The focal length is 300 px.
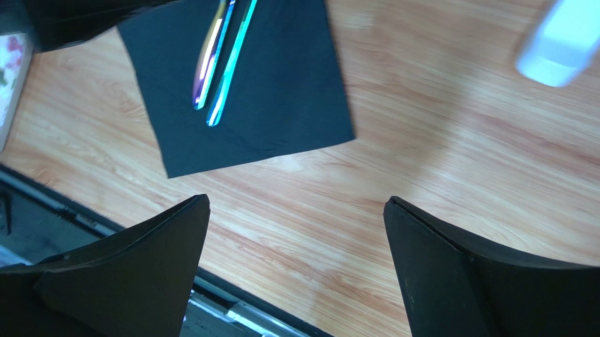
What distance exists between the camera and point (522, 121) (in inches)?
8.11

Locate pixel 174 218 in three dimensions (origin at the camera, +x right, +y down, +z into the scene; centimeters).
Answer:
(-4.5, 1.9, 11.2)

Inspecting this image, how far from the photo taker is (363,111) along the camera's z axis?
0.238 m

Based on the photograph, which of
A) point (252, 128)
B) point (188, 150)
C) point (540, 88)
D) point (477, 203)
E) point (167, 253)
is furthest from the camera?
point (188, 150)

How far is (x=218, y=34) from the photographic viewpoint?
255mm

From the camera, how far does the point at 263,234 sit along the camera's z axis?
1.015 feet

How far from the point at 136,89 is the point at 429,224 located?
0.306m

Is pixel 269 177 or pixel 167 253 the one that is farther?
pixel 269 177

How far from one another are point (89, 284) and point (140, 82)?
0.920 ft

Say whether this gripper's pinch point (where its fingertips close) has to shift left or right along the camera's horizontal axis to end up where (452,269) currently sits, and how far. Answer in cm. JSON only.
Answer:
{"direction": "right", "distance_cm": 4.4}

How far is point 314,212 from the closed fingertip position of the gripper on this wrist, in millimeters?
136

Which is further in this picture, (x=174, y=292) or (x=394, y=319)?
(x=394, y=319)

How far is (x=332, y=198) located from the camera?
271 mm

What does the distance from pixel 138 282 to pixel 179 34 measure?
245mm

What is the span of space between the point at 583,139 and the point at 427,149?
95 millimetres

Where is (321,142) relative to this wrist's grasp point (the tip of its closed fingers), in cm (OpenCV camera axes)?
(2.2, -3.8, 10.7)

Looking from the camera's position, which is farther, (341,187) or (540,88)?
(341,187)

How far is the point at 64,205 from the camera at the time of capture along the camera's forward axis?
40.8cm

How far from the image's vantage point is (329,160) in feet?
0.854

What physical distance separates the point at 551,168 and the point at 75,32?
0.295 m

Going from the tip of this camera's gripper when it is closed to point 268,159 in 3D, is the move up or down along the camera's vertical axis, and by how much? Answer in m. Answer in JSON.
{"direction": "up", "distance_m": 0.024}

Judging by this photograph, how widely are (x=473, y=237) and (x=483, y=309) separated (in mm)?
27

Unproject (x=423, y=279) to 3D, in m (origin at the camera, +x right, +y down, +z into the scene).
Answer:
(0.043, 0.038, 0.102)

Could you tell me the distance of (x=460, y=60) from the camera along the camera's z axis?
8.12 inches

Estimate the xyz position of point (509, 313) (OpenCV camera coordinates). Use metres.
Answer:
(0.044, 0.030, 0.062)

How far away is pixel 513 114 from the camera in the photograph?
20.6cm

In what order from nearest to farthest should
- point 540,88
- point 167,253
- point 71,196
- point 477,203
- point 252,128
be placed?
point 167,253 → point 540,88 → point 477,203 → point 252,128 → point 71,196
